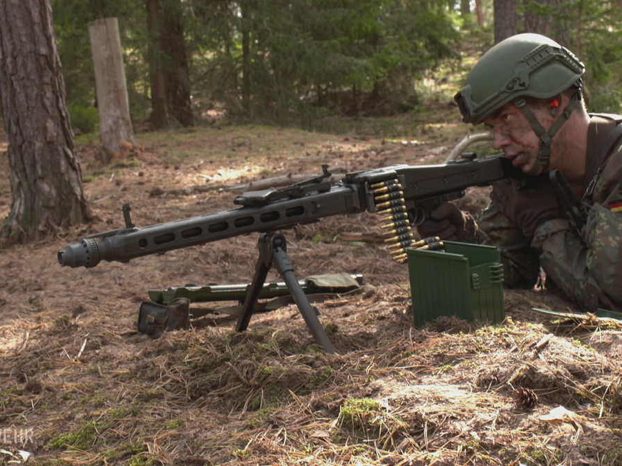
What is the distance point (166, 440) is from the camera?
10.2 feet

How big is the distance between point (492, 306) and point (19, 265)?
16.0ft

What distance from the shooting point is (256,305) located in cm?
516

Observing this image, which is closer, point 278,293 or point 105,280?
point 278,293

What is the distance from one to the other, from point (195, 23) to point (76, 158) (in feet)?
30.1

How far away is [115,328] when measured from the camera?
4.96m

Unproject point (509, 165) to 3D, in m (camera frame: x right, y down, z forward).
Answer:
(1.39, -0.48, 4.71)

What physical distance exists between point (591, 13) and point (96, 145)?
9860 millimetres

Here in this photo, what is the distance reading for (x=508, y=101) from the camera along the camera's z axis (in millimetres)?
4138

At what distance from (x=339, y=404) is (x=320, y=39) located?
1452 cm

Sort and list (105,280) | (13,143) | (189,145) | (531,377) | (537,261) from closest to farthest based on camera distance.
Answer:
(531,377) → (537,261) → (105,280) → (13,143) → (189,145)

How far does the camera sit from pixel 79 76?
16345 millimetres

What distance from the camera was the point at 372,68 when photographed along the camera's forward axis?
15.3m

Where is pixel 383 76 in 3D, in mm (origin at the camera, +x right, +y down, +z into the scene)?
(1859, -4026, 17237)

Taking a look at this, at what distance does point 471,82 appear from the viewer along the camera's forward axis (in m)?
4.29

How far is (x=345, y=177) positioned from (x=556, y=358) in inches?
68.6

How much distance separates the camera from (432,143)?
488 inches

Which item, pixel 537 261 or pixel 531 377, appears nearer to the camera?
pixel 531 377

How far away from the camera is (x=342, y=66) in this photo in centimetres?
1525

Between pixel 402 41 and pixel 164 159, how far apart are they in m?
7.69

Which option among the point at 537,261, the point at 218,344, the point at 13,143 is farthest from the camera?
the point at 13,143

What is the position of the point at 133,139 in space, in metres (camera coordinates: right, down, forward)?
(-3.33, -1.77, 12.49)

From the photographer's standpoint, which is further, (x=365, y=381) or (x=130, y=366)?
(x=130, y=366)
